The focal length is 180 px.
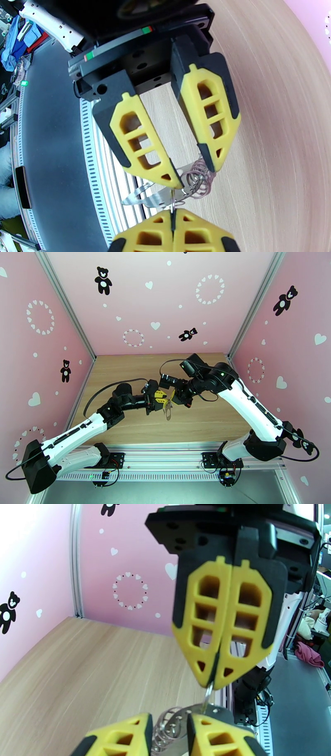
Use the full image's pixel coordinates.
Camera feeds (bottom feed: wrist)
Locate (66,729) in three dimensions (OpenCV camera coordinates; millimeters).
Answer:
(-250, 230, 309)

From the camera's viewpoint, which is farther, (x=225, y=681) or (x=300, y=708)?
(x=300, y=708)

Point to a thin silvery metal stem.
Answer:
(206,698)

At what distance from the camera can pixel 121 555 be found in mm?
639

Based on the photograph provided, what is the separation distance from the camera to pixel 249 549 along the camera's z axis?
6.5 cm

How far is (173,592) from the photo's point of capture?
0.670m

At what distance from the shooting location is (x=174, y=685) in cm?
48.0

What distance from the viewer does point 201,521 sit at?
73 mm

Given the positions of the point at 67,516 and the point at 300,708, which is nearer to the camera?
the point at 300,708

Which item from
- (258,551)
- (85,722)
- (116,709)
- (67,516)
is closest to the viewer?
(258,551)

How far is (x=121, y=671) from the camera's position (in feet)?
1.655

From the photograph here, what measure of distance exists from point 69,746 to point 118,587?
2.078ft

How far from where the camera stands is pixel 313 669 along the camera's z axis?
564mm

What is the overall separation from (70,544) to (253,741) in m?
0.886

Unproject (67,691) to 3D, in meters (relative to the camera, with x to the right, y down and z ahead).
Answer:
(-0.286, 0.164, 0.403)

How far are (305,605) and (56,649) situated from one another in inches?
39.62

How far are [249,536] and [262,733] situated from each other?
0.459 m

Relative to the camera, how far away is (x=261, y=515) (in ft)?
0.215
